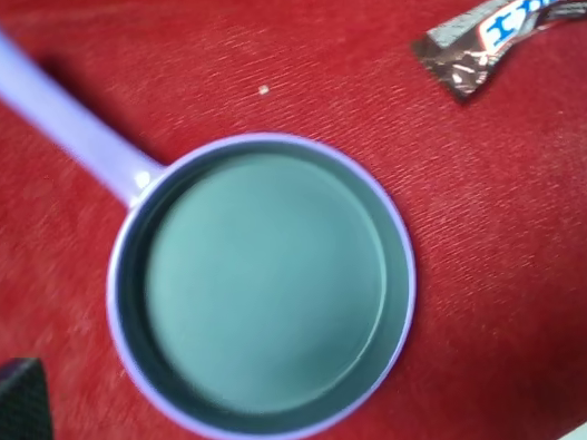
Input: What's the depth to the spot at pixel 554,19?
Output: 14.9 inches.
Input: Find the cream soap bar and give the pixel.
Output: Cream soap bar not found.
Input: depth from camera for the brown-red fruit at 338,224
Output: No brown-red fruit in this image.
Input: is the bar at 524,28 closer than 9 inches to the camera
(yes/no)
Output: No.
